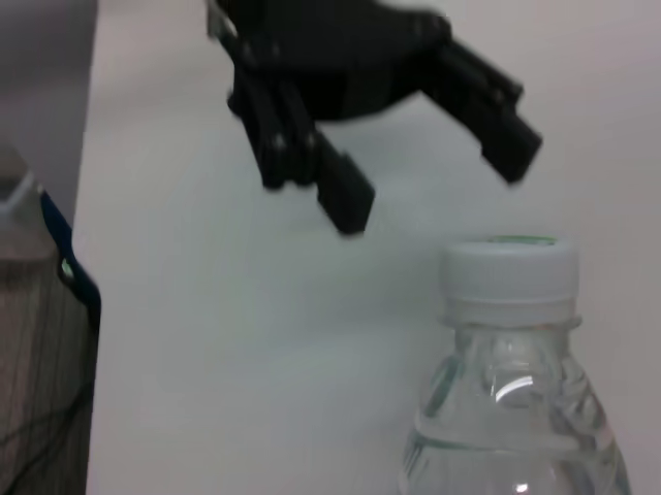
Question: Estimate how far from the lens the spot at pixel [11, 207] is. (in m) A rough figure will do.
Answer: The distance between the lens and the spot at pixel [11, 207] is 1.22 m.

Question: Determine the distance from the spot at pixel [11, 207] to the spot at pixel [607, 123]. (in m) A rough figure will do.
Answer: As the crow flies, the spot at pixel [11, 207] to the spot at pixel [607, 123] is 1.13 m.

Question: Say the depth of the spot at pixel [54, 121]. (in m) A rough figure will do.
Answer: The depth of the spot at pixel [54, 121] is 0.83 m.

